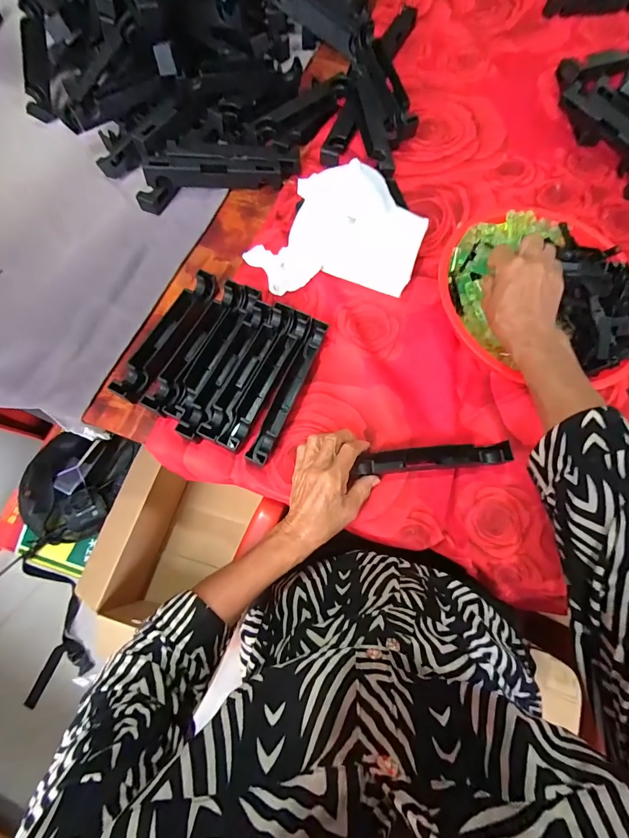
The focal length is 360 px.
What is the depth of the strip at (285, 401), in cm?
43.8
